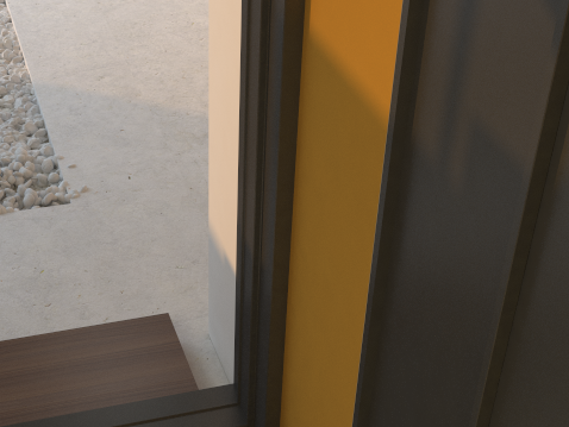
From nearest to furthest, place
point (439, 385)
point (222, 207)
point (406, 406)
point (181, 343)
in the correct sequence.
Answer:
point (439, 385) < point (406, 406) < point (222, 207) < point (181, 343)

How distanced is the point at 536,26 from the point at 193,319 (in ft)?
6.39

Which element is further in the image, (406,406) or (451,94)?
(406,406)

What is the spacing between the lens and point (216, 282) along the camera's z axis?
9.02 feet

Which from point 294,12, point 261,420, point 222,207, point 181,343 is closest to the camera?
point 294,12

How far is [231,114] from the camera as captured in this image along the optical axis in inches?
93.0

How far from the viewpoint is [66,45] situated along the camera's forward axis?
14.8 feet

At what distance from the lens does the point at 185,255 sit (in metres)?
3.25

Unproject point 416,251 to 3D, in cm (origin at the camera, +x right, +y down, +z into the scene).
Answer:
(19, 6, 156)

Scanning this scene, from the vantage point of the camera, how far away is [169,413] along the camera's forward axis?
8.07 ft

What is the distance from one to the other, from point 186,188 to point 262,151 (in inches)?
62.1

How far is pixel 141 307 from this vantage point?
119 inches

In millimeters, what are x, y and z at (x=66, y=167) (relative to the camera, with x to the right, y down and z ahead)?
(-765, -162, 3668)

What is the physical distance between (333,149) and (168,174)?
1949mm

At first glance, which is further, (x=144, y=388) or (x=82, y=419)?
(x=144, y=388)

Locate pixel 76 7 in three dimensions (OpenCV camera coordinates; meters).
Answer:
(-0.95, -0.93, 4.85)

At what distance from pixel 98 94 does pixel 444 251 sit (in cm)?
289

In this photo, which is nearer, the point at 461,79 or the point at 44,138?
the point at 461,79

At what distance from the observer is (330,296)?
1887 millimetres

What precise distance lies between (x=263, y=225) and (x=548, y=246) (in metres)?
0.96

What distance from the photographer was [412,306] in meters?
1.60

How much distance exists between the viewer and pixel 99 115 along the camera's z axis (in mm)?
3992

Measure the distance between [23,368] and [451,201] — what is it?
1550mm
